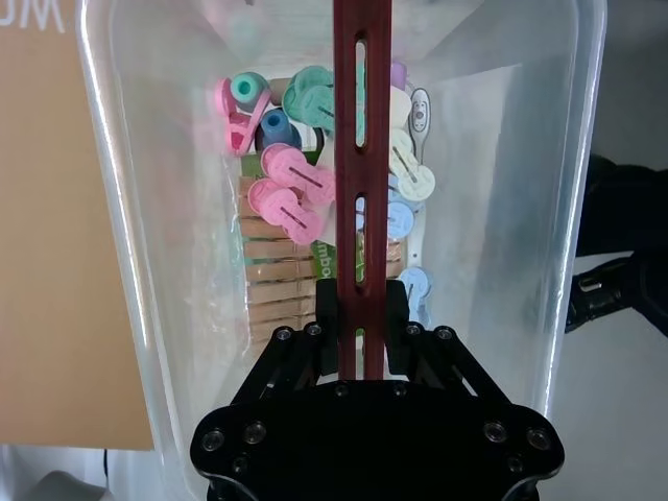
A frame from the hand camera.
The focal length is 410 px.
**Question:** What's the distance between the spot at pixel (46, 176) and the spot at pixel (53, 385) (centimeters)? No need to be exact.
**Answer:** About 25 cm apart.

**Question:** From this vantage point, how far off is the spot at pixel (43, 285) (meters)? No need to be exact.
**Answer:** It's 0.46 m away.

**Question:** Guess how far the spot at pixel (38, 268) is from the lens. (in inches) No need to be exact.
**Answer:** 18 in or so.

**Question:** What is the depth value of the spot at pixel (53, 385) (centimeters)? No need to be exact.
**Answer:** The camera is 49 cm from the spot at pixel (53, 385).

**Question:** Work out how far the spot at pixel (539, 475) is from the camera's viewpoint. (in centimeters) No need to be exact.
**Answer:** 10 cm from the camera.

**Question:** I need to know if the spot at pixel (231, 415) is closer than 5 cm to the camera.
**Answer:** no

